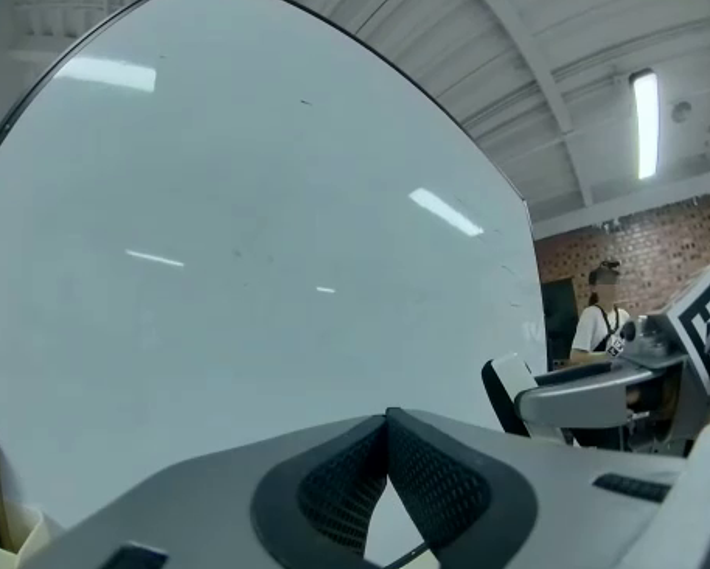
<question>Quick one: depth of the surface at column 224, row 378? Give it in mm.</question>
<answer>152mm</answer>
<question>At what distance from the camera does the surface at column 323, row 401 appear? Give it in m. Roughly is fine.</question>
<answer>0.19m</answer>
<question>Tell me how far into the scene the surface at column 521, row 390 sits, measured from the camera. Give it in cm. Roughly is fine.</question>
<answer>13cm</answer>
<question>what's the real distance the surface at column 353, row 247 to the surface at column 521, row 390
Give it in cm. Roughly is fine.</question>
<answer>20cm</answer>
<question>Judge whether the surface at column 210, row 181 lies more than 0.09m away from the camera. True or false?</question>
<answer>true</answer>
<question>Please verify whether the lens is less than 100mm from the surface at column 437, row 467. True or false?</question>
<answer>true</answer>
